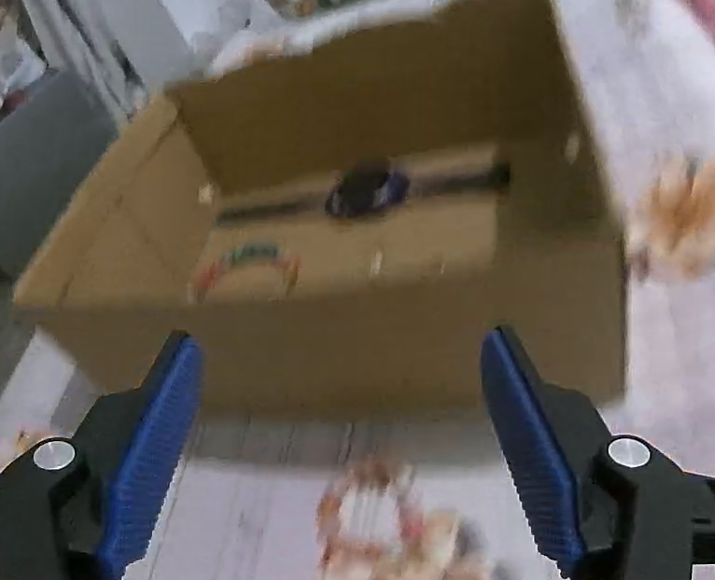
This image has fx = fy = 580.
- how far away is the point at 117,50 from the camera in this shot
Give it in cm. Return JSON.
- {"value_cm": 182.1}
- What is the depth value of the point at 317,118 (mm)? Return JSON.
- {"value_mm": 386}
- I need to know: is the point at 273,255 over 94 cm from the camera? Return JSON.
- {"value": false}
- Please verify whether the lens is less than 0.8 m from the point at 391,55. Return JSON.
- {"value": true}
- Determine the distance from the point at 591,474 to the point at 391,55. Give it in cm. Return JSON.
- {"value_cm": 31.5}
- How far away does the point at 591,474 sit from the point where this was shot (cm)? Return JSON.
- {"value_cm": 7.9}
